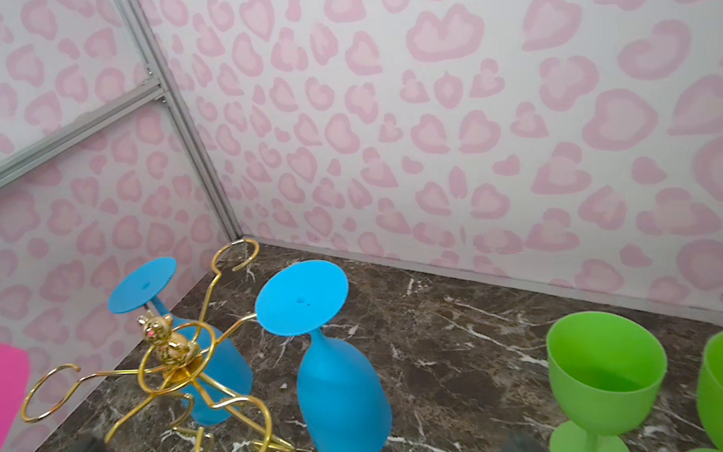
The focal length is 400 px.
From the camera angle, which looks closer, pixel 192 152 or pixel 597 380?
pixel 597 380

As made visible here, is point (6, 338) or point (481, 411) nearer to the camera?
point (481, 411)

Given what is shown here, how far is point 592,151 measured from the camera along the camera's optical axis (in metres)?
0.562

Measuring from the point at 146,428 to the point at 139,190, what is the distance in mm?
455

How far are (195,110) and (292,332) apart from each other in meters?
0.729

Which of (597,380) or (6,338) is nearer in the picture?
(597,380)

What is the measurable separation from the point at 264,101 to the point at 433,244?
1.332 feet

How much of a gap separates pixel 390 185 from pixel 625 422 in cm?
45.5

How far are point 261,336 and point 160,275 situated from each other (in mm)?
371

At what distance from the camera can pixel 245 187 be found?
0.932 meters

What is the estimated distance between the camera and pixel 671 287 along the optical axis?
0.618 metres

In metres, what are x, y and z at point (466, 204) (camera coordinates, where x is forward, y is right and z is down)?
(0.689, 0.163, -0.033)

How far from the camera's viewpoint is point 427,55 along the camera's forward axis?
584mm

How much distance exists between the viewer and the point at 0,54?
23.03 inches

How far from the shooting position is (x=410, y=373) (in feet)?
1.975

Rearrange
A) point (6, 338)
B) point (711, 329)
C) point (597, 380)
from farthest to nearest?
point (6, 338) > point (711, 329) > point (597, 380)

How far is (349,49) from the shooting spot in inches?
24.73

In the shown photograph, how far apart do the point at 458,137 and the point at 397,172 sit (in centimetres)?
12.3

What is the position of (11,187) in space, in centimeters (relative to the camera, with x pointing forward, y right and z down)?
(61.5, -61.0, -6.3)

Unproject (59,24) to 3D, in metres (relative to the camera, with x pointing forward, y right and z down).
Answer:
(0.656, -0.550, -0.343)

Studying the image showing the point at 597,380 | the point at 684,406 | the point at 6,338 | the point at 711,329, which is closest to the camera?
the point at 597,380

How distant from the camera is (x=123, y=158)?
2.563ft

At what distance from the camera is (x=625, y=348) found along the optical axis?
1.356 feet
